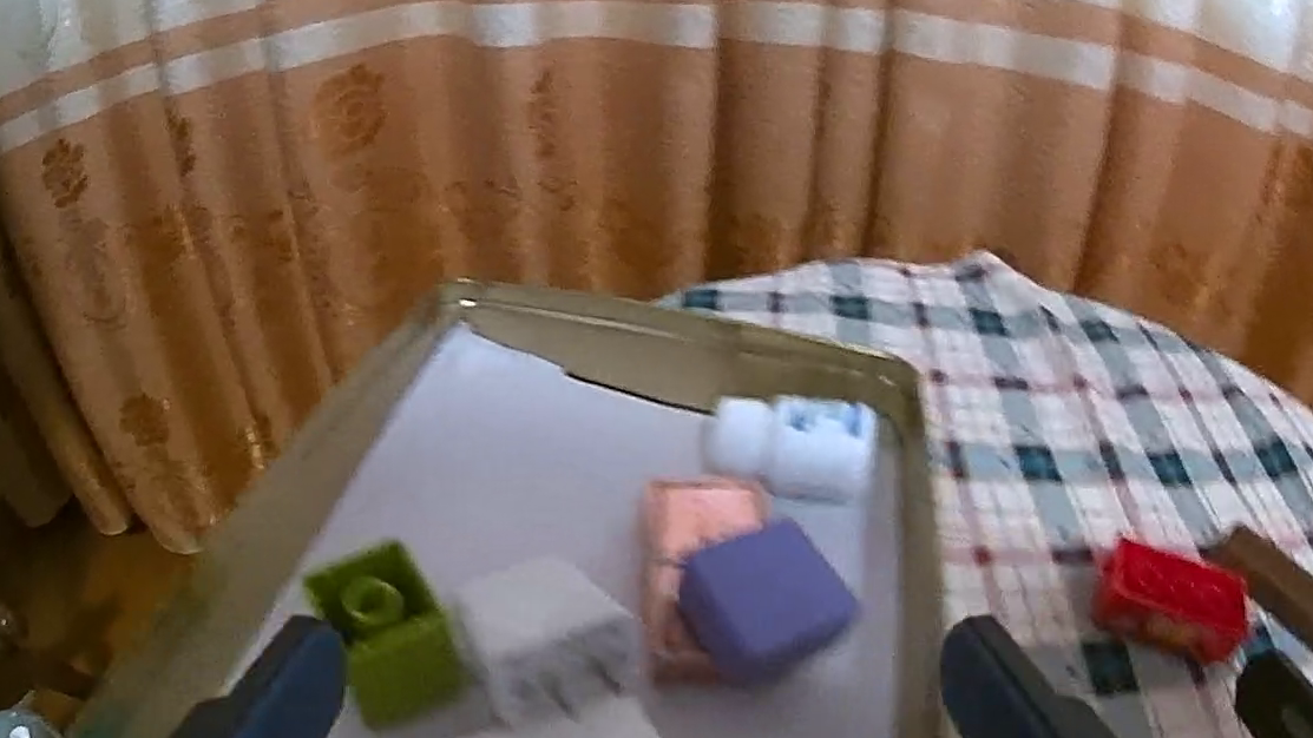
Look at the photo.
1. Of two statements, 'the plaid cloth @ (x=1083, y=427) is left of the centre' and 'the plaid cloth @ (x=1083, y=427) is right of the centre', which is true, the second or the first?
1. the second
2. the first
1
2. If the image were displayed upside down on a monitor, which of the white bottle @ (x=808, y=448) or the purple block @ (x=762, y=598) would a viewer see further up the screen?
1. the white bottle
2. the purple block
2
